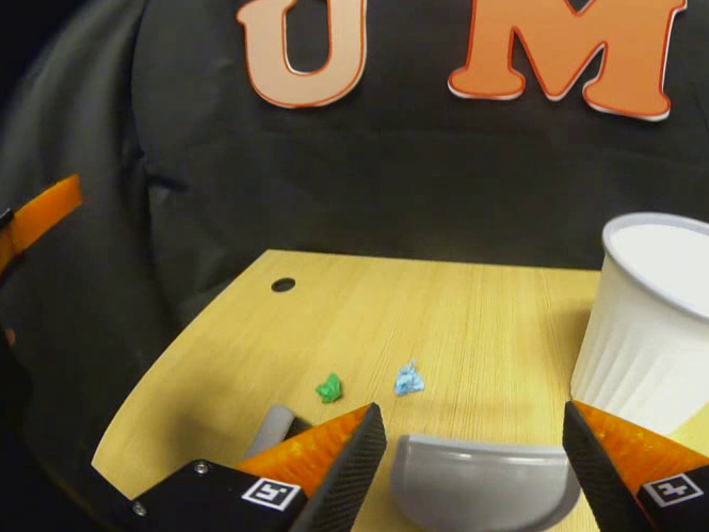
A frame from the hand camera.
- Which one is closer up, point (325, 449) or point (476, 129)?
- Going with point (325, 449).
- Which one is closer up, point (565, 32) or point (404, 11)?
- Going with point (565, 32).
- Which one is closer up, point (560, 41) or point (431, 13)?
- Going with point (560, 41).
